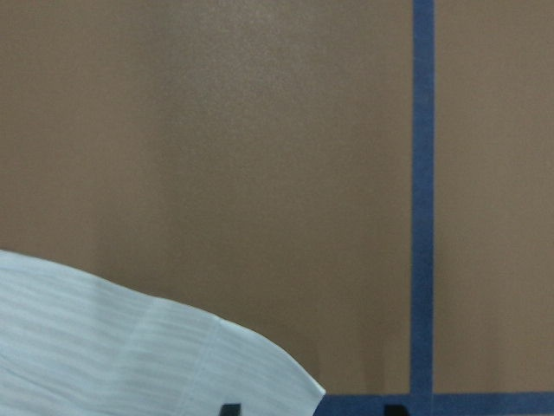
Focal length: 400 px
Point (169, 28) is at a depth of 0.172m.
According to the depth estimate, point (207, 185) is 0.169m from the camera.
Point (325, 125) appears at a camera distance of 0.175m.
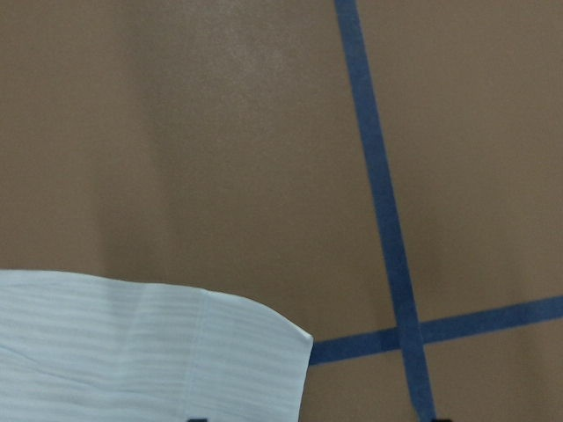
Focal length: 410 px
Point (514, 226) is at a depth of 0.186m.
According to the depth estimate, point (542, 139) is 0.189m from the camera.
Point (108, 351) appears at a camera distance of 0.180m.
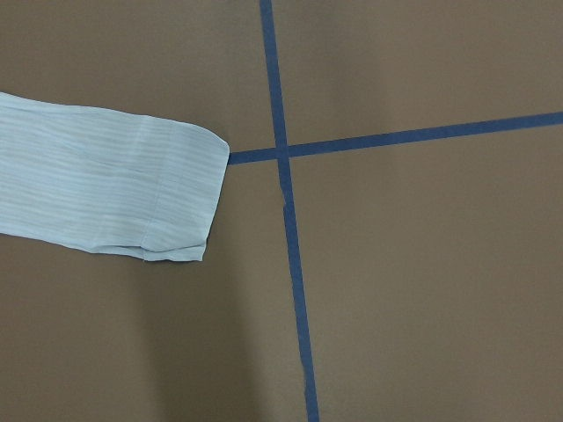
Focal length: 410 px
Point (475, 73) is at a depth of 0.340m.
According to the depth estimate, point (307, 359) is 0.349m from the camera.
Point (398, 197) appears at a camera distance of 0.344m.
